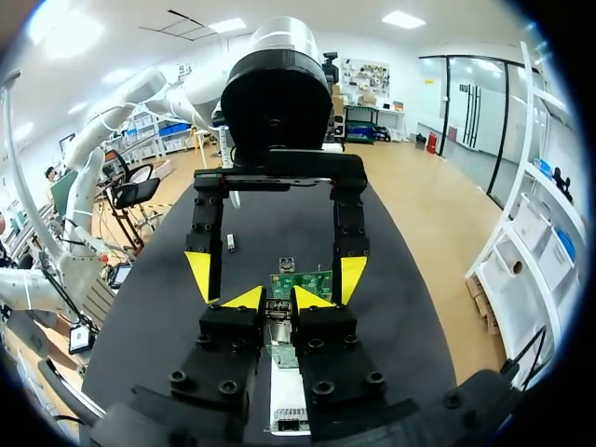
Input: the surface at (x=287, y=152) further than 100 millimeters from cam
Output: yep
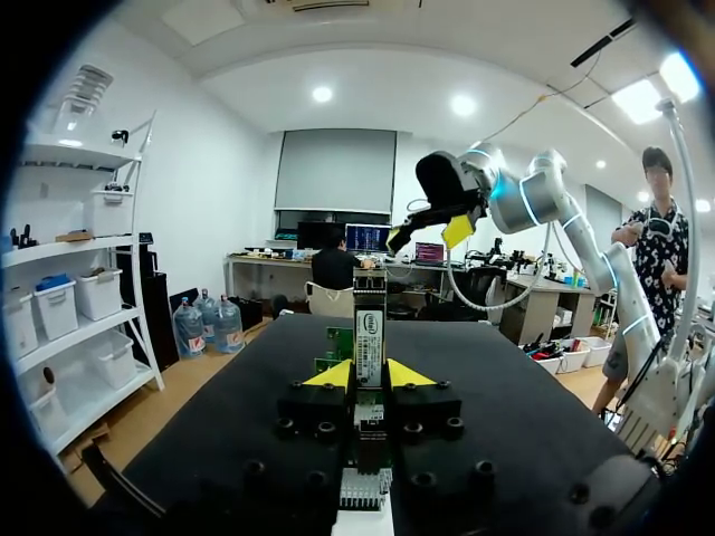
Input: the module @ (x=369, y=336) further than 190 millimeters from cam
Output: nope
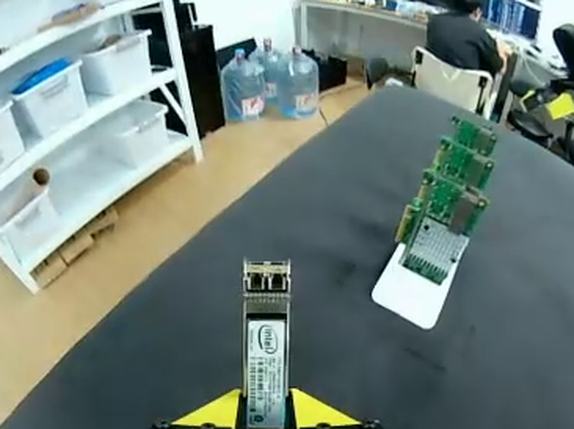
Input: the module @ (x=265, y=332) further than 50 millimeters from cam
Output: yep
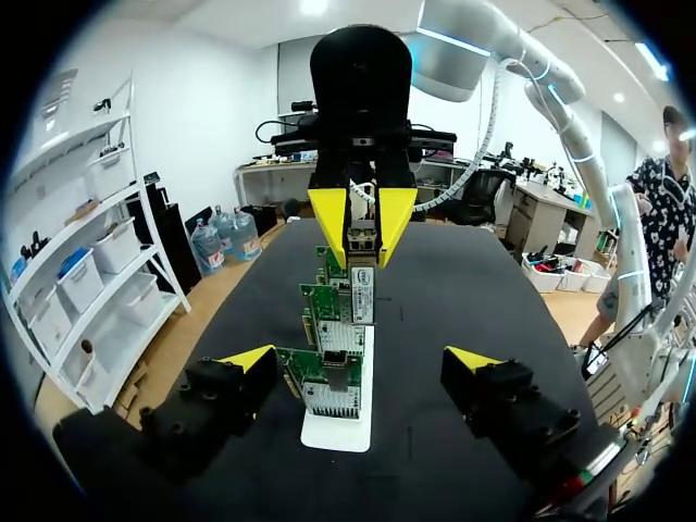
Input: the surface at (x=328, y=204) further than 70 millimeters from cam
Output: yep
